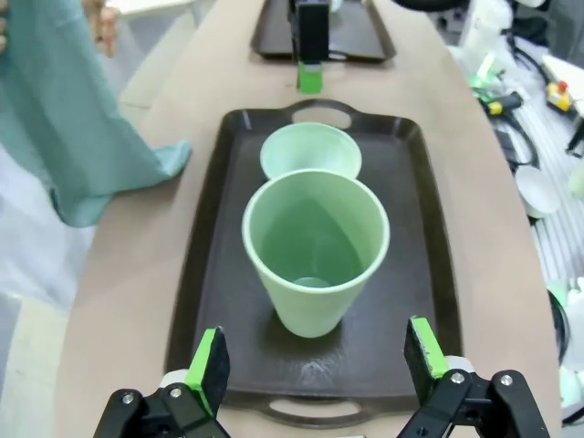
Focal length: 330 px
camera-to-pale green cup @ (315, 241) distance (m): 0.286
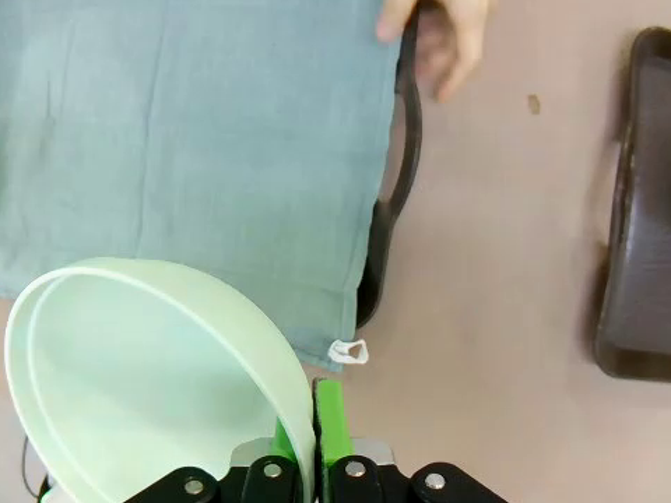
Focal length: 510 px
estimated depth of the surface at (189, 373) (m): 0.160
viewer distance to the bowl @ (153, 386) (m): 0.163
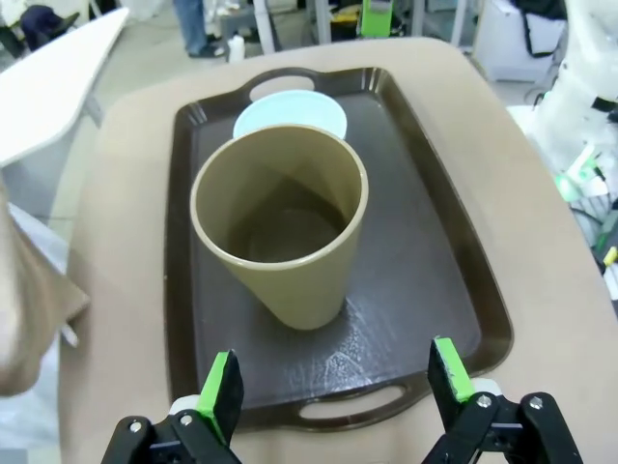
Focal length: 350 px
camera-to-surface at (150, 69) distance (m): 2.125
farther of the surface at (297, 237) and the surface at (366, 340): surface at (297, 237)
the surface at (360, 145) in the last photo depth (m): 0.389
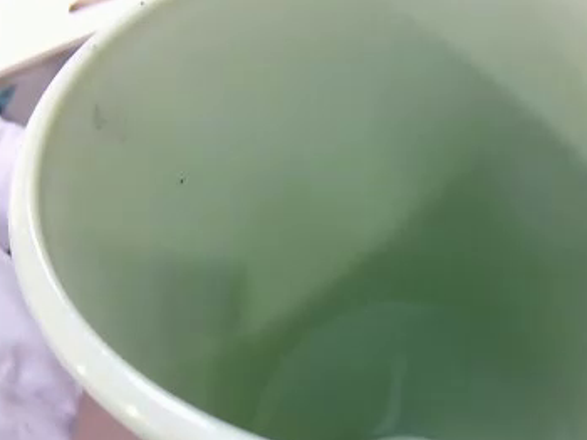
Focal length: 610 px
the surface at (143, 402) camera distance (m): 0.051
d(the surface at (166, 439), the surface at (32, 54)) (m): 1.280
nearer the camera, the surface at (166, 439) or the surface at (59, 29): surface at (166, 439)
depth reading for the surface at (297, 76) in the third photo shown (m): 0.433
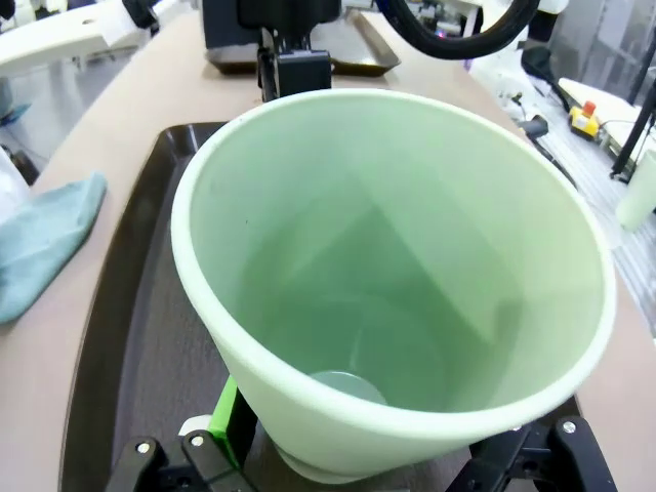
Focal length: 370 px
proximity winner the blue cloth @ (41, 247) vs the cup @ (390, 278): cup
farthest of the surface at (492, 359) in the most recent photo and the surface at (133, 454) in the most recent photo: surface at (492, 359) in the most recent photo
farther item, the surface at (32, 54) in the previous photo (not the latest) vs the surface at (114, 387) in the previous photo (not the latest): surface at (32, 54) in the previous photo (not the latest)
